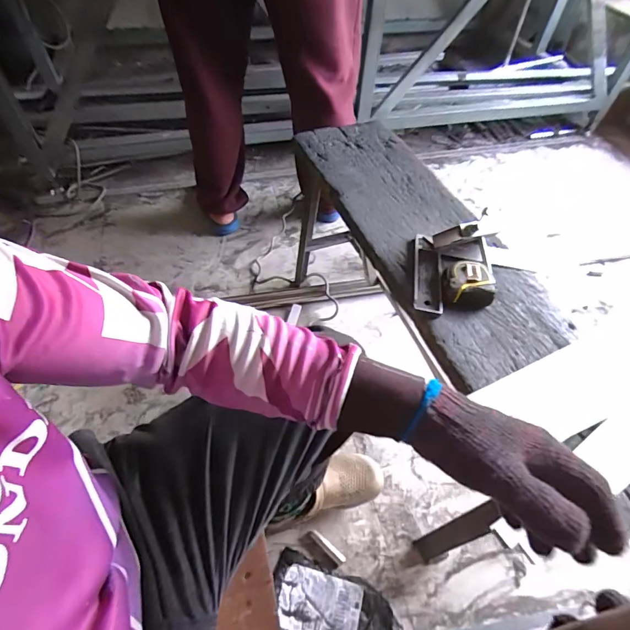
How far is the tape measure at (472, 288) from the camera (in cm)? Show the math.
Edges: (441, 285), (495, 285)
True size ≈ 8.9 cm
Size in the image = 495 - 441 = 54 px
Focal length ≈ 390 px
Distance = focal length * true size / size in the image = 390 * 8.9 / 54 = 64.3 cm
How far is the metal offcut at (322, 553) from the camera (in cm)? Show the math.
Edges: (303, 534), (338, 567)
True size ≈ 9.4 cm
Size in the image = sqrt((338 - 303)^2 + (567 - 534)^2) = 48 px
Distance = focal length * true size / size in the image = 390 * 9.4 / 48 = 76.4 cm
